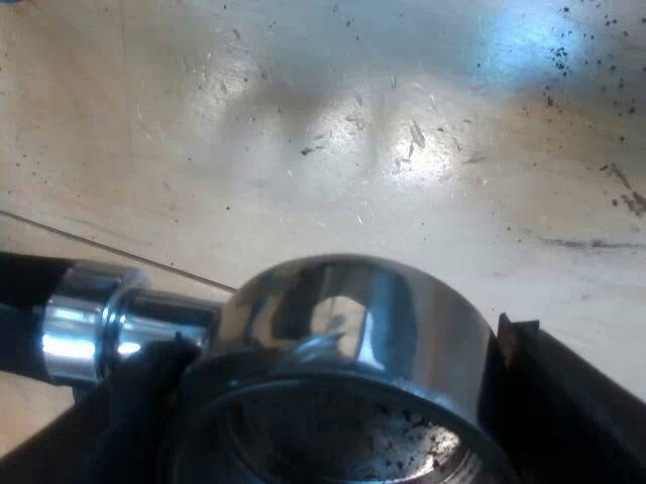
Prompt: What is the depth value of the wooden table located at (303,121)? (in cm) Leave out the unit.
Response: 26.6

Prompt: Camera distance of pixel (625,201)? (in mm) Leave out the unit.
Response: 226

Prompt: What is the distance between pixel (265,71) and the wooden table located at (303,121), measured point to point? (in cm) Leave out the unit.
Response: 2.6

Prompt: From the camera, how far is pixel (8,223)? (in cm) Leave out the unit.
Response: 36.6

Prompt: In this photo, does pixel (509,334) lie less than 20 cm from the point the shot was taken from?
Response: Yes.

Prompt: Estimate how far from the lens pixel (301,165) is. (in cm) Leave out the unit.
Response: 27.4

